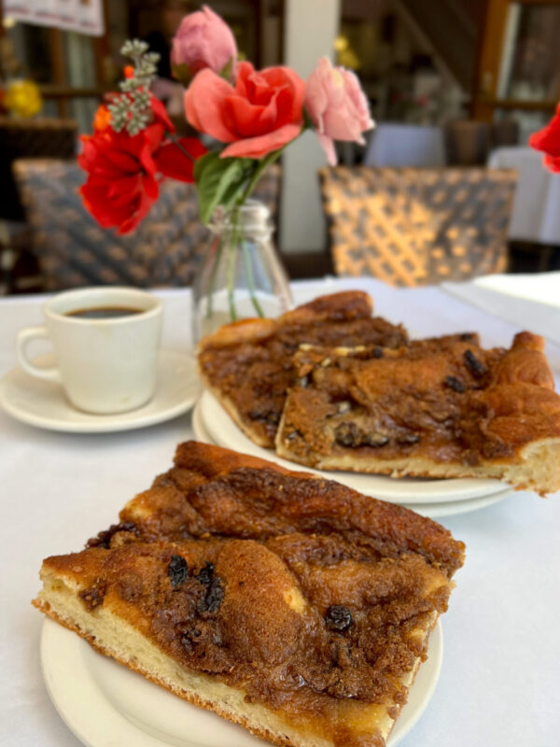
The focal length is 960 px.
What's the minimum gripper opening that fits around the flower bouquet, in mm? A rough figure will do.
194

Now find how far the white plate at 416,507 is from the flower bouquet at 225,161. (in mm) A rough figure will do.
253

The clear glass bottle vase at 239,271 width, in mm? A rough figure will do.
61

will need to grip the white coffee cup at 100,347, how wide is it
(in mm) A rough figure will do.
87

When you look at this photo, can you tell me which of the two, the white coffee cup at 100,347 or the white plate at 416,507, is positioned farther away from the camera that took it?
white coffee cup

